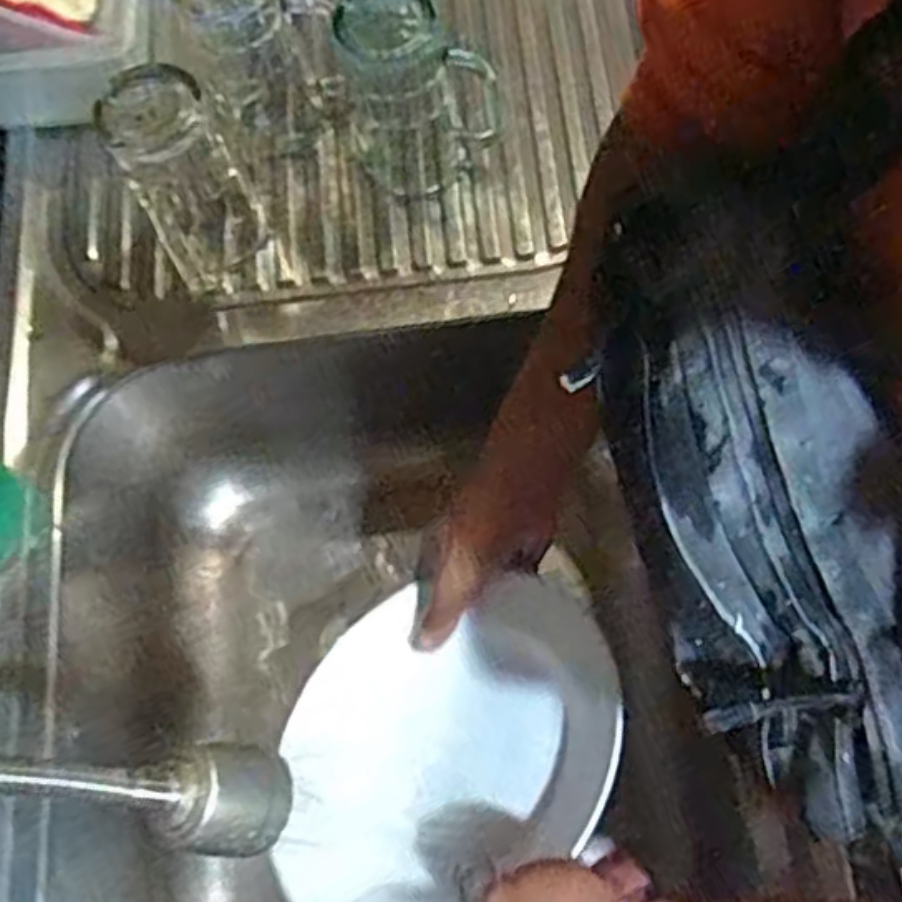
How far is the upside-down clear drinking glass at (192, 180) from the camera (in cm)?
62.8
